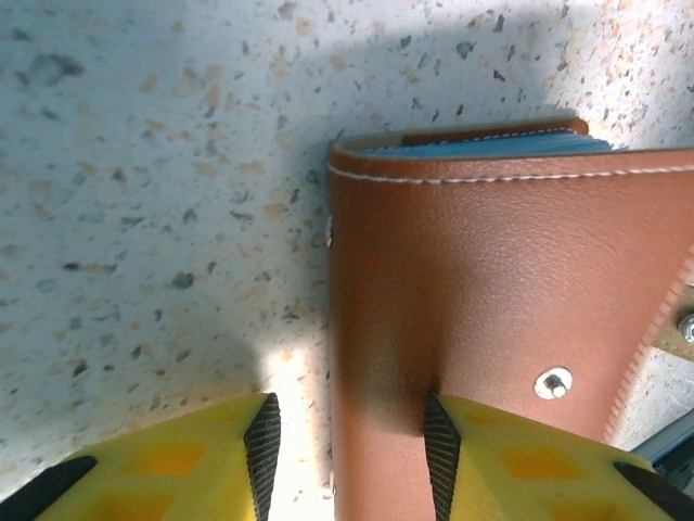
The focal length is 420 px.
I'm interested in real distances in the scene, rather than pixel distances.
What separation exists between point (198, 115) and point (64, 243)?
0.028 meters

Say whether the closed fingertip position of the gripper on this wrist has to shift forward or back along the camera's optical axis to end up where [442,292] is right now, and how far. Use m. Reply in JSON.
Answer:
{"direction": "back", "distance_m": 0.019}

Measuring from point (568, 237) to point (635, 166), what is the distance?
0.016 meters

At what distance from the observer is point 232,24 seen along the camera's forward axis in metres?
0.063

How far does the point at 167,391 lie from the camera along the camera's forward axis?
8.4 centimetres

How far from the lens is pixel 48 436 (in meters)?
0.075

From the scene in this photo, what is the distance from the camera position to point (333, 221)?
76 mm

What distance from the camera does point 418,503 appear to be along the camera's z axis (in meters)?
0.105

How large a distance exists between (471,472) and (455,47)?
77mm

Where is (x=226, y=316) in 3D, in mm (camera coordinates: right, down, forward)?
(-24, 11, 83)

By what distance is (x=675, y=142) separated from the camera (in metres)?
0.141

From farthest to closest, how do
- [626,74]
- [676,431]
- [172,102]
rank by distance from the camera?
[676,431] > [626,74] > [172,102]

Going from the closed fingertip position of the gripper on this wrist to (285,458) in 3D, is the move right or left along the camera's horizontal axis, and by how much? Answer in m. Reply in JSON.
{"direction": "left", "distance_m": 0.017}

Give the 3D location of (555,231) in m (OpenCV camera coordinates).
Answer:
(0.036, -0.005, 0.073)

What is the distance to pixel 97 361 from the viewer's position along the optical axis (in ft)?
0.244

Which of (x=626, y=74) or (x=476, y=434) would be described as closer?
(x=476, y=434)

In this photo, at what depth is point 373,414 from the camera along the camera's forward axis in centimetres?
8.7

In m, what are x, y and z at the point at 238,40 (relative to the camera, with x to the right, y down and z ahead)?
(-0.017, -0.034, 0.064)

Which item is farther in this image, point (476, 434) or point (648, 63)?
point (648, 63)

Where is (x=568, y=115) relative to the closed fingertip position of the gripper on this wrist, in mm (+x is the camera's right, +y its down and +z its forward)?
(56, -72, 16)

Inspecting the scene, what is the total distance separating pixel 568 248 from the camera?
7.6 cm

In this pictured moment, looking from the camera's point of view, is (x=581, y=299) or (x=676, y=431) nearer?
(x=581, y=299)

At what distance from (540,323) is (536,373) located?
0.014m

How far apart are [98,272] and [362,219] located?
0.044m

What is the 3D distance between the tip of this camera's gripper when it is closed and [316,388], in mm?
15

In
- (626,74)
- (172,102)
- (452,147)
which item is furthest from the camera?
(626,74)

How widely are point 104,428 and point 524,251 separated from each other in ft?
0.279
